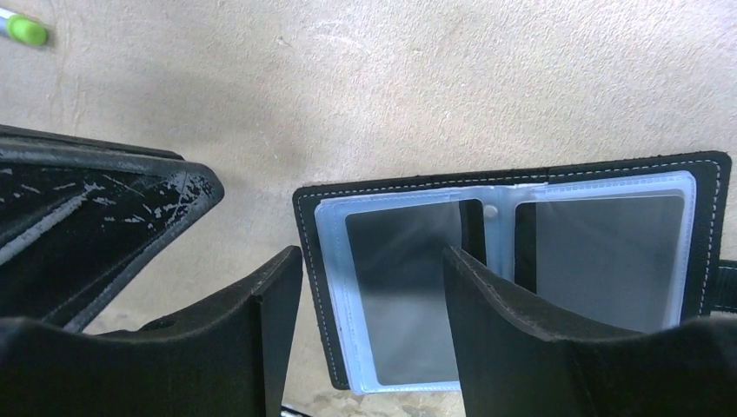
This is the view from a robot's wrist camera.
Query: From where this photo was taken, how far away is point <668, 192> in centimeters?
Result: ~13.2 centimetres.
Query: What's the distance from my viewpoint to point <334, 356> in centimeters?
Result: ~18.2 centimetres.
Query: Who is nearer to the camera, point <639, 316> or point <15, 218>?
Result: Point <15, 218>.
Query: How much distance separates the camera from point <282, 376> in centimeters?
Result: ~11.8 centimetres.
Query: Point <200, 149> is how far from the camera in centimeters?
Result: ~16.4 centimetres.
